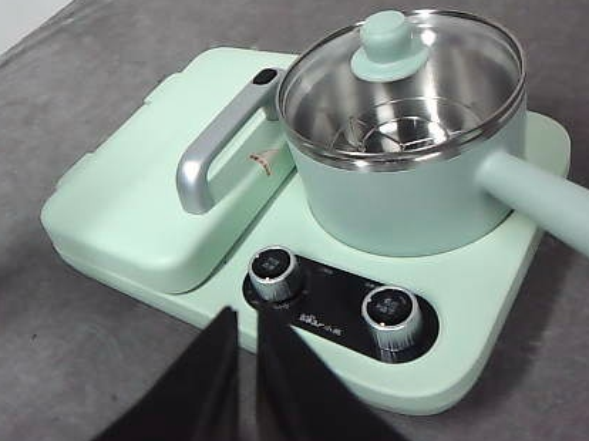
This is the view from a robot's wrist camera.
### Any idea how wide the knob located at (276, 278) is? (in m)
Roughly 0.033 m.

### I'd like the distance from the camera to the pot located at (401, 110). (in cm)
Roughly 44.1 cm.

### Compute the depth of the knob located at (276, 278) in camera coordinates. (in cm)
Roughly 41.4 cm.

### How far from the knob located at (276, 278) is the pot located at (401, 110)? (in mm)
Roughly 144 mm.

